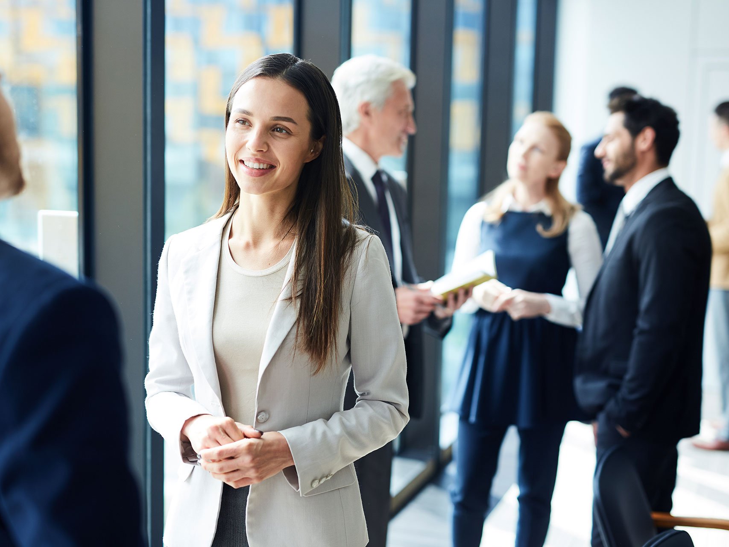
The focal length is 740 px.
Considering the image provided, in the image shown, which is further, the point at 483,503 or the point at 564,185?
the point at 564,185

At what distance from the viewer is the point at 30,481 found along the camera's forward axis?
2.18 ft

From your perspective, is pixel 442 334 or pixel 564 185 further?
pixel 564 185

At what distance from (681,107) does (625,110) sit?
171 inches

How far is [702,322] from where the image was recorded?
249cm

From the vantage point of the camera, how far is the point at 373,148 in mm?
2442

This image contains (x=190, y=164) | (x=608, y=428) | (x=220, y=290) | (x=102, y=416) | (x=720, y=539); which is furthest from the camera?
(x=720, y=539)

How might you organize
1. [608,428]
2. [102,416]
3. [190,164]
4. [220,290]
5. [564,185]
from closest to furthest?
[102,416] < [220,290] < [190,164] < [608,428] < [564,185]

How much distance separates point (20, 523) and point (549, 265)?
2.49m

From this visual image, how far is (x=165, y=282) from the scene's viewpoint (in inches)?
60.7

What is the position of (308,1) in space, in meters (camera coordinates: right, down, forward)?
(-0.21, -1.01, 2.76)

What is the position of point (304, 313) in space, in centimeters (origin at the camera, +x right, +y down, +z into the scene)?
(-12, 8, 143)

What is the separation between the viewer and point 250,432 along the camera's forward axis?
1.36m

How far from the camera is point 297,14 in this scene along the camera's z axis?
2.75 meters

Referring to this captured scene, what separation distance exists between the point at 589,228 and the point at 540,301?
0.38 meters

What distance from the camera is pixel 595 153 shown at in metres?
2.94

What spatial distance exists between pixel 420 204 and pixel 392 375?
275 cm

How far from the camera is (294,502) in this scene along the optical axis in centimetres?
143

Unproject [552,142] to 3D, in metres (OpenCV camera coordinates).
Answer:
(0.77, -0.53, 3.01)

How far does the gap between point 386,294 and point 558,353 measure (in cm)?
163

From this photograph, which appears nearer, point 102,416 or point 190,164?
point 102,416

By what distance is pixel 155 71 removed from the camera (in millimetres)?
1819

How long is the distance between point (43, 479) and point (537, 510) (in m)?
2.55
